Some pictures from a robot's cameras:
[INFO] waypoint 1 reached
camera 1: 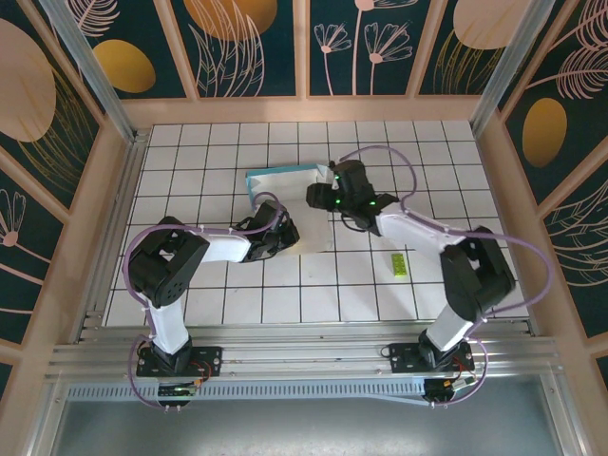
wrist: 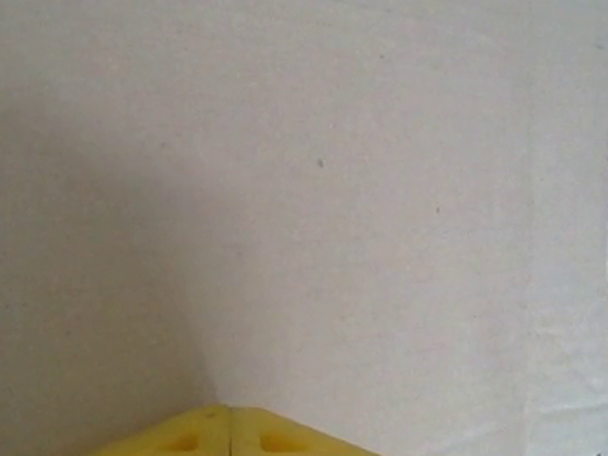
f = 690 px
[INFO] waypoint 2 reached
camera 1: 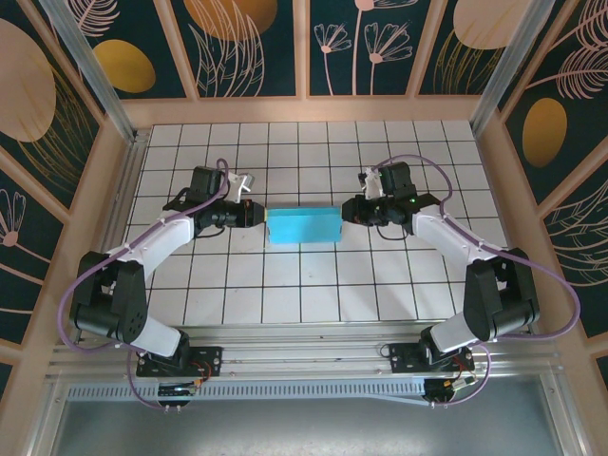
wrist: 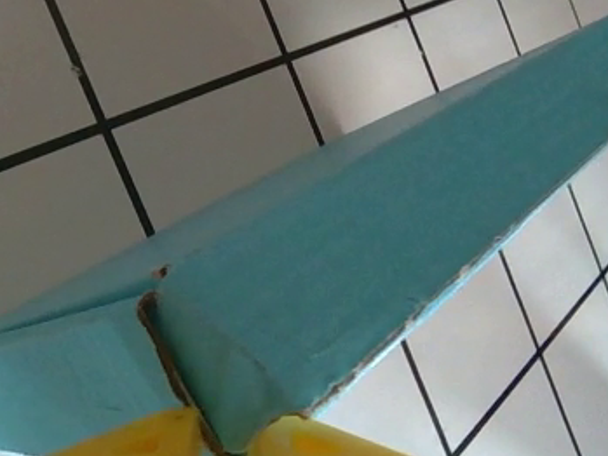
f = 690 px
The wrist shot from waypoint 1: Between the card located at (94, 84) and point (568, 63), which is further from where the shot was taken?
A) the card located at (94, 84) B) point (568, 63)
B)
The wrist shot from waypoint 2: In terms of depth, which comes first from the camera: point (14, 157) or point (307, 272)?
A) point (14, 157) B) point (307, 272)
B)
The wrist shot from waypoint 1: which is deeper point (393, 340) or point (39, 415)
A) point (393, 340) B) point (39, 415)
A)
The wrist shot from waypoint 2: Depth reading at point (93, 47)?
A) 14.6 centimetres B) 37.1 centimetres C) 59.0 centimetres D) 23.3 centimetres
D)
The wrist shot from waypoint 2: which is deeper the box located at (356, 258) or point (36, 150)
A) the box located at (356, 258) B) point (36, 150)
B)
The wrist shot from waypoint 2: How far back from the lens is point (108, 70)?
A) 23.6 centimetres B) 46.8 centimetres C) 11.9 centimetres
A)
